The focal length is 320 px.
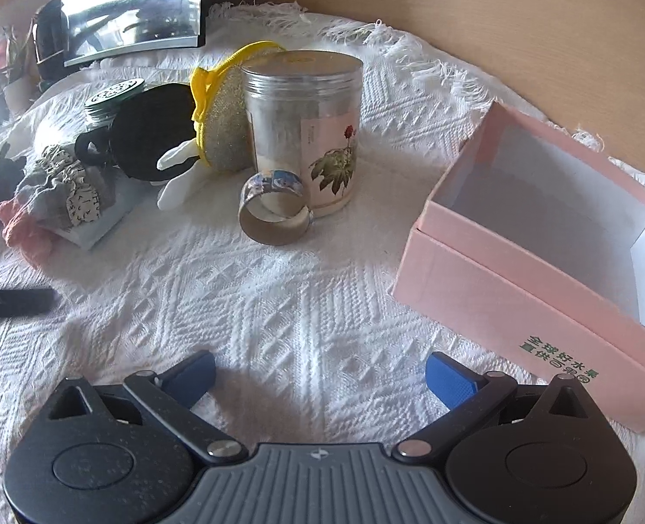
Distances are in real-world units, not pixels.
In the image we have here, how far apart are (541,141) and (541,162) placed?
20 millimetres

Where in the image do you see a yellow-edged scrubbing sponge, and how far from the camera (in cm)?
[220, 115], 19.0 cm

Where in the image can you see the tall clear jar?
[305,133]

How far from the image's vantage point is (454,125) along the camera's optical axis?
273mm

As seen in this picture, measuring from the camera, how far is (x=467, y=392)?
9.0 centimetres

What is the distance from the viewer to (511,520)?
0.102ft

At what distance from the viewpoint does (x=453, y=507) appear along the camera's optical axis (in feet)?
0.12

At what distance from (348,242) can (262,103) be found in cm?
10.0

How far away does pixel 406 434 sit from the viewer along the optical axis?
4.95 inches

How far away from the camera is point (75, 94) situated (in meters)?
0.34

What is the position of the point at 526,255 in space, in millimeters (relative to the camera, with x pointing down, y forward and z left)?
(-3, 108, -80)

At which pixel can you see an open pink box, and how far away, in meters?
(532,262), 0.108 meters

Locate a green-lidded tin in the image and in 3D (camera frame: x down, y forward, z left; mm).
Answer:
(114, 91), at (-162, 224, 192)

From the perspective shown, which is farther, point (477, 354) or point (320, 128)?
point (320, 128)

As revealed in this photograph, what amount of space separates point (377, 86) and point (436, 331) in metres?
0.24

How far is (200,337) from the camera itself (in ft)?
0.51

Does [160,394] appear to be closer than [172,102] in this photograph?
Yes

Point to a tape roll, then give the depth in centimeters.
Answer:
[275, 210], 18.5 centimeters

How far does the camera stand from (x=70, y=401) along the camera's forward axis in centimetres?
6.2

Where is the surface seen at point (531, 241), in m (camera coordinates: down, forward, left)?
(-0.017, 0.208, -0.159)

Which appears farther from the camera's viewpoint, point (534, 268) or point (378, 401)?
point (378, 401)

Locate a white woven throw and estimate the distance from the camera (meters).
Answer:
[272, 297], 0.174 meters

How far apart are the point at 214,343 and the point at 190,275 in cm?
5.0
